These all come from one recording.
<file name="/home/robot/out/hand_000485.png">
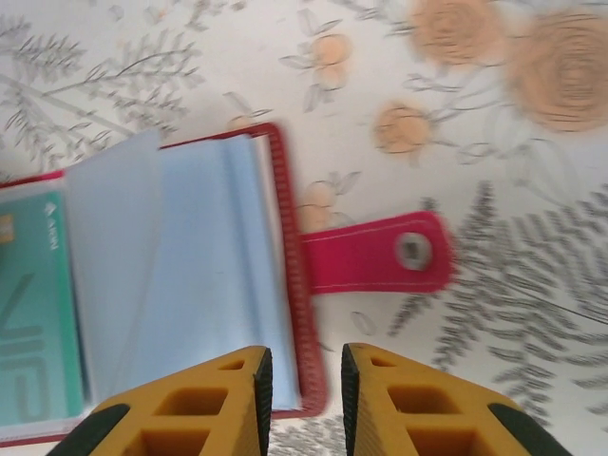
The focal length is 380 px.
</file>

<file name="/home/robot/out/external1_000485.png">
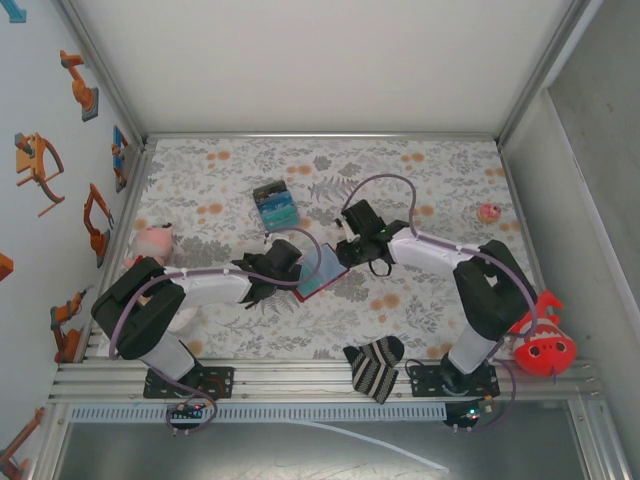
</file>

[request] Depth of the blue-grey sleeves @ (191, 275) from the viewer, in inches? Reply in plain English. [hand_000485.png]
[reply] Around 5.2 inches.
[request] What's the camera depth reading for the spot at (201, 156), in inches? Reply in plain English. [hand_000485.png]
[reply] Somewhere near 5.3 inches.
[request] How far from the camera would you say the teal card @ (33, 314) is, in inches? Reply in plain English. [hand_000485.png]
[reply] Estimated at 5.6 inches.
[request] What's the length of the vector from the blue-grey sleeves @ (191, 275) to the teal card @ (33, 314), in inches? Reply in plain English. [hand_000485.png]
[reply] approx 2.6 inches
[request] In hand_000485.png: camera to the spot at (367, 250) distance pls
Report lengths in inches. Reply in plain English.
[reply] 5.2 inches from the camera.
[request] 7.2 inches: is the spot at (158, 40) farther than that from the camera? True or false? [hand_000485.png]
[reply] false
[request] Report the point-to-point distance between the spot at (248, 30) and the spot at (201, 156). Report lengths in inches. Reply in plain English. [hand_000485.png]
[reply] That's roughly 2.0 inches.
